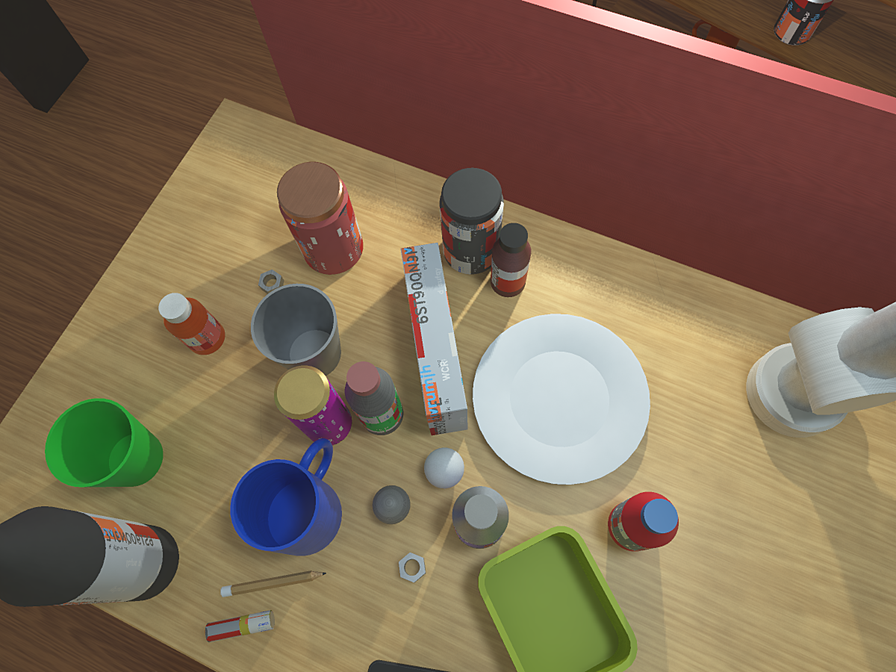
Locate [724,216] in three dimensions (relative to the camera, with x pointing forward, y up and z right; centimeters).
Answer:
(88.4, 16.0, 37.2)

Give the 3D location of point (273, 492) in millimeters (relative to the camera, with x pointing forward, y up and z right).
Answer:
(699, -167, -186)

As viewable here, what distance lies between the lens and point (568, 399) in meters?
0.740

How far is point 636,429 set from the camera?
71.5 cm

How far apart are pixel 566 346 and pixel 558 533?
0.214 meters

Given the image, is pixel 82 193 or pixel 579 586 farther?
pixel 82 193

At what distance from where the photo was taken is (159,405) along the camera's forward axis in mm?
756

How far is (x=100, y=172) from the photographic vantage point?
1960 millimetres

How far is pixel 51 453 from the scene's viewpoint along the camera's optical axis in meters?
0.648

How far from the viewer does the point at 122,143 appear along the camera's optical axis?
78.53 inches

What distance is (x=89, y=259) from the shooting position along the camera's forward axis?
1857 millimetres

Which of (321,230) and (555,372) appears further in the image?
(555,372)

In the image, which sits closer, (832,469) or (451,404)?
(451,404)

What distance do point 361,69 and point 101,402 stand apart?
22.34 inches

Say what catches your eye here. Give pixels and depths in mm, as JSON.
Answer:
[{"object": "jar", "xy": [320, 217], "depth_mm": 688}, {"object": "can", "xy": [313, 404], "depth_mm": 612}]

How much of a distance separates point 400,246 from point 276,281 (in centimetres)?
15.7

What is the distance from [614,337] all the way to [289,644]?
1.560 ft

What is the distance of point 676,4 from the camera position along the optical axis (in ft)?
4.499
